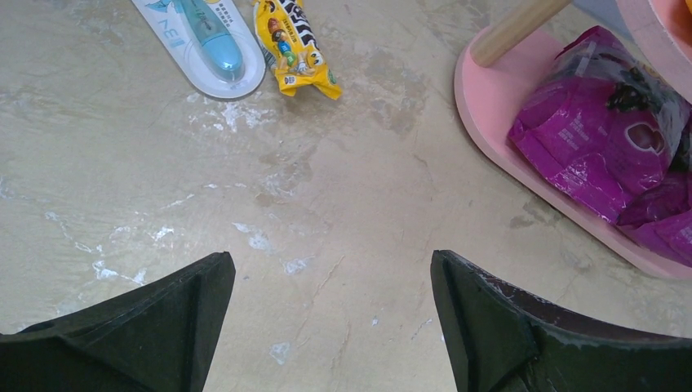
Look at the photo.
(1) What would the camera-frame (x right, y down, z forward) coordinates of the yellow packet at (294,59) be, in centimetres, if you shifted the origin to the gripper's fingertips?
Solution: -4.2, -14.7, 15.6
